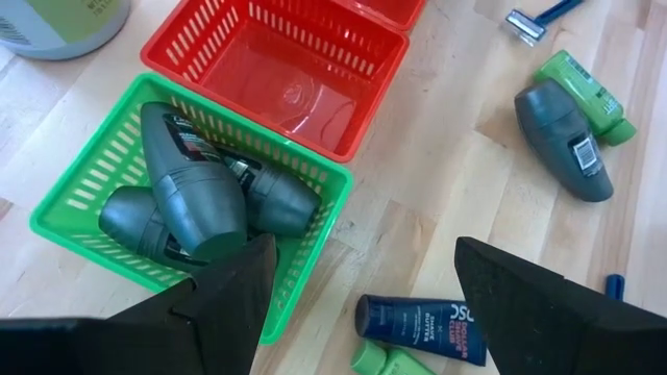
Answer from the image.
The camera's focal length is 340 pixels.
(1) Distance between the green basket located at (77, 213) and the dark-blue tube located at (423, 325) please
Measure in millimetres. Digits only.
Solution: 234
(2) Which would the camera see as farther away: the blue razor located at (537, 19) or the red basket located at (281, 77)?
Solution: blue razor
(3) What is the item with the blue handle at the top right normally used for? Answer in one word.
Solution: Shaving
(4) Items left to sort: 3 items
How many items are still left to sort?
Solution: 3 items
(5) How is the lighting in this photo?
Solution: The scene is brightly and fairly evenly lit, with a little glare on the shiny plastic.
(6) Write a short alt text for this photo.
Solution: A black gripper hovers over a wooden surface with colourful plastic baskets and scattered toiletries.
